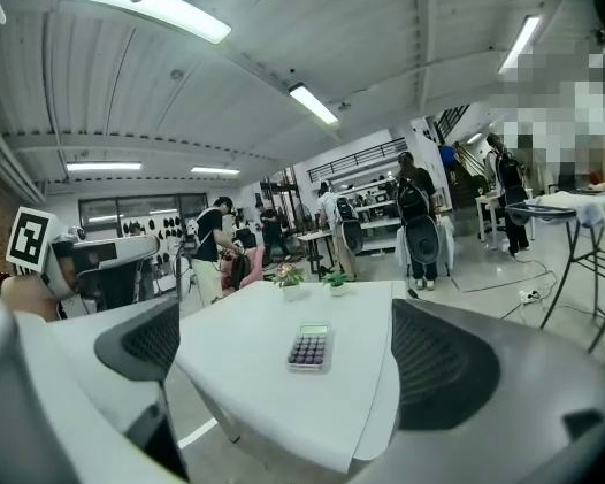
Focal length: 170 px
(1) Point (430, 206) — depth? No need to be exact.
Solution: It's roughly 1.7 meters from the lens.
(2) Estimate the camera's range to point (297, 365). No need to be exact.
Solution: It's roughly 0.4 meters from the lens.
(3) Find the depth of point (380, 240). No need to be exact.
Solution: Around 3.9 meters.
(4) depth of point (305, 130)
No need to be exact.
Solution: The depth is 3.3 meters.
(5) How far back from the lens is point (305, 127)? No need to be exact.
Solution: Roughly 3.2 meters from the viewpoint.
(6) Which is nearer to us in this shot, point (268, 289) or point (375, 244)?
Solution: Point (268, 289) is nearer.
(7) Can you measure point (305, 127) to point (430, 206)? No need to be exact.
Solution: Around 2.8 meters.
